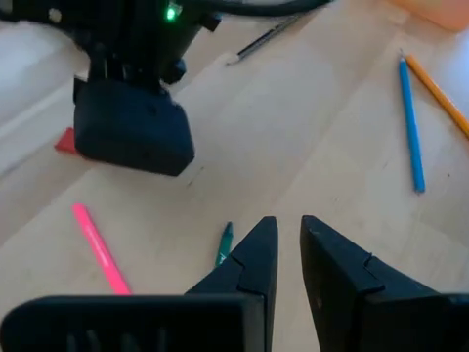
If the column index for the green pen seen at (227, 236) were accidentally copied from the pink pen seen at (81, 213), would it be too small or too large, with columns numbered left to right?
Too small
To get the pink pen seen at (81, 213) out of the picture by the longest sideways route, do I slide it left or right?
Right
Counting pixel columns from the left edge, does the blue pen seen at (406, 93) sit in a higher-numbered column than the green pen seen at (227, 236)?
Yes
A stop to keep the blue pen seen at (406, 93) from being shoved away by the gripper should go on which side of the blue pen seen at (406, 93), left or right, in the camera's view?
Right
